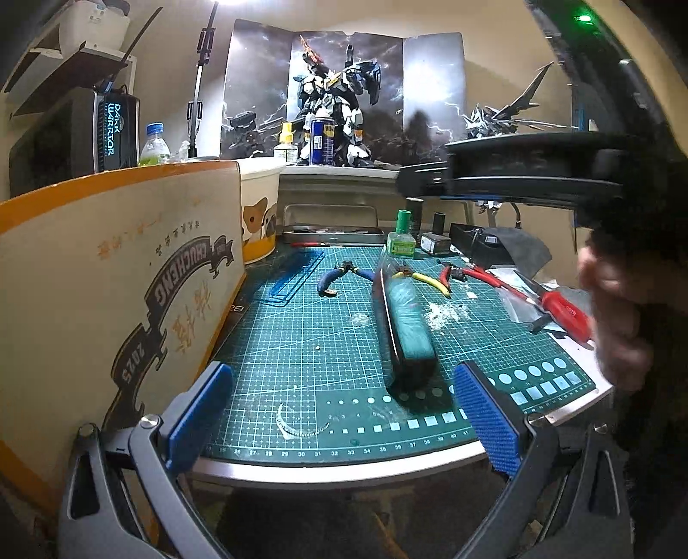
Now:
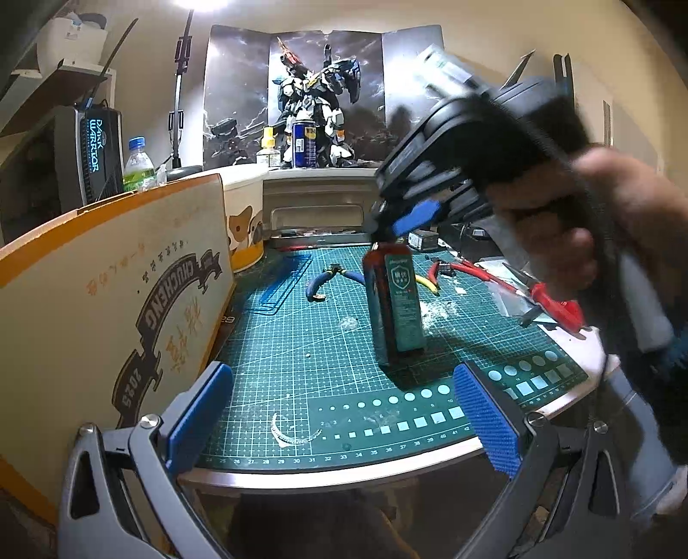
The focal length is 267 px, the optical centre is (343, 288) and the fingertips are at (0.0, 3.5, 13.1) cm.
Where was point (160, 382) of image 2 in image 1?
[163, 361]
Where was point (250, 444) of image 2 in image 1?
[252, 434]
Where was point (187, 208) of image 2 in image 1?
[204, 189]
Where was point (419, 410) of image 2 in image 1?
[430, 409]
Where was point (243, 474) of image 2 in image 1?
[244, 465]
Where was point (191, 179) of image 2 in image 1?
[209, 162]
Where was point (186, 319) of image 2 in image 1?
[195, 301]
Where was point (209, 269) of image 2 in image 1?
[221, 255]
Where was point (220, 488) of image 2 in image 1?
[220, 479]
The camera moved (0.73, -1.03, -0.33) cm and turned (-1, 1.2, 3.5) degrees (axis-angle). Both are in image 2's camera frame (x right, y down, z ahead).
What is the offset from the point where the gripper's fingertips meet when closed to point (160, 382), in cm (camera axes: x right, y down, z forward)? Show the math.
In image 1: (163, 361)
Lens distortion: too large to triangulate
Depth by eye ≈ 12.5 cm
Right of the camera ≈ -11.0 cm
Down from the camera ≈ 5.6 cm
Offset = (right, down, depth) − fingertips = (-11.0, 5.6, 12.5) − (0.0, 3.5, 13.1) = (-11.0, 2.1, -0.6) cm
Is that point where the fingertips would close? no
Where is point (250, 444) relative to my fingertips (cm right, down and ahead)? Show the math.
In image 1: (252, 434)
Lens distortion: too large to triangulate
Depth by eye ≈ 14.6 cm
Right of the camera ≈ -6.1 cm
Down from the camera ≈ 10.3 cm
Offset = (right, down, depth) − fingertips = (-6.1, 10.3, 14.6) − (0.0, 3.5, 13.1) = (-6.1, 6.8, 1.5) cm
Is that point where the fingertips would close? no
